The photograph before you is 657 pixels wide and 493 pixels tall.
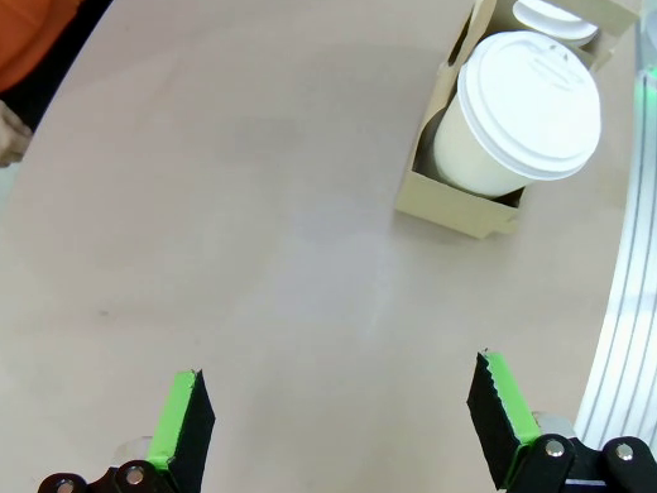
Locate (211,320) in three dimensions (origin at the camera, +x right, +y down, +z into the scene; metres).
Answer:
(-0.100, 0.063, 0.380)

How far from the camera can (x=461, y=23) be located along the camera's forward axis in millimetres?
438

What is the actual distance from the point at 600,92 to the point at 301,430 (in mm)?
457

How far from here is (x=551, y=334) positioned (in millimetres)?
371

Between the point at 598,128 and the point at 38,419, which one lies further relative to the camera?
the point at 38,419

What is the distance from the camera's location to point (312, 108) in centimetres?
41.8

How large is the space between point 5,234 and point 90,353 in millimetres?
167

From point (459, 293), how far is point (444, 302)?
0.051 ft

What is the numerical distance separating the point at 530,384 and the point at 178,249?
0.33 metres

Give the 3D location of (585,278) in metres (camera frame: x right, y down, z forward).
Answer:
(0.239, 0.028, 0.381)

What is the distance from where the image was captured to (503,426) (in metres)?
0.11

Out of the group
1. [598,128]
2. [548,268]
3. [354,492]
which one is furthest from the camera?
[548,268]

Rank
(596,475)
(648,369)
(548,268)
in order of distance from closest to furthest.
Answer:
(596,475), (548,268), (648,369)

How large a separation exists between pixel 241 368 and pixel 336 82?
27.7cm

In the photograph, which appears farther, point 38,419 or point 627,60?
point 627,60

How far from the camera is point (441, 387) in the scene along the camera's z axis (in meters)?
0.36

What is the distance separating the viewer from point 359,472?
35.1 centimetres

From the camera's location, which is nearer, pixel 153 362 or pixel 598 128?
pixel 598 128

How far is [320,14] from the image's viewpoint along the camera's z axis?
44.1 centimetres

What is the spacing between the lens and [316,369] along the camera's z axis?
1.214 feet

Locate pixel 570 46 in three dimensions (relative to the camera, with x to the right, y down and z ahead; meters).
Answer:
(0.156, -0.129, 0.247)

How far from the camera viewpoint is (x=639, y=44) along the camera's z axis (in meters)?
0.60

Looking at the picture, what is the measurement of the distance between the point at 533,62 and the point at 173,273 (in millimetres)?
326
